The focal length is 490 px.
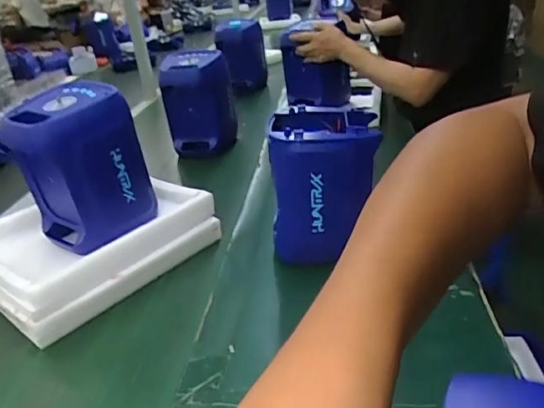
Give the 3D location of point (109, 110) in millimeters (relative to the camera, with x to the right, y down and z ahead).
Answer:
(-262, -151, 792)

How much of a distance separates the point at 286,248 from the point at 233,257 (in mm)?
119

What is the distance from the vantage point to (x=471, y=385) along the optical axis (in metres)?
0.168

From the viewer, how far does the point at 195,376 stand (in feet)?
2.026

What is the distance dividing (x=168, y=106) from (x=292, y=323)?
2.758ft

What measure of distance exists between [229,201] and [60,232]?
1.139 ft

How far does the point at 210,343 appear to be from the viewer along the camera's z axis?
0.659 m

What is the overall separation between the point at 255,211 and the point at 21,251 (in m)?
0.437

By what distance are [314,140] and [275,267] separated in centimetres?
22.4

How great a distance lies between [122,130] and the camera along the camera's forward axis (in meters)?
0.810

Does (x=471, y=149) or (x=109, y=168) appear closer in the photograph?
(x=471, y=149)

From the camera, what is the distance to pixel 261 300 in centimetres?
73.0

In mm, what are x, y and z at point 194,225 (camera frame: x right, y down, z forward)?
(-145, 40, 913)

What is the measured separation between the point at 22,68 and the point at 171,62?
1.619m

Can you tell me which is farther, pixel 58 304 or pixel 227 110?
pixel 227 110

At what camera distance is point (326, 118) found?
2.681ft

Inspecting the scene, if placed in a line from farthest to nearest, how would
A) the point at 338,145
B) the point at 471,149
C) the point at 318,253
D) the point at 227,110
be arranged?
the point at 227,110, the point at 318,253, the point at 338,145, the point at 471,149

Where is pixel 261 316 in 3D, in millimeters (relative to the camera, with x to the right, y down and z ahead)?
(-14, 161, 699)

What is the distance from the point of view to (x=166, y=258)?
2.846 feet

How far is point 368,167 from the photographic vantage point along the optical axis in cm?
73.0

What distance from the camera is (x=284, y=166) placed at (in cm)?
73.0

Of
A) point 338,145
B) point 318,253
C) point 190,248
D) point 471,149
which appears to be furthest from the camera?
point 190,248

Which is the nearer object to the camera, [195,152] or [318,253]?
[318,253]
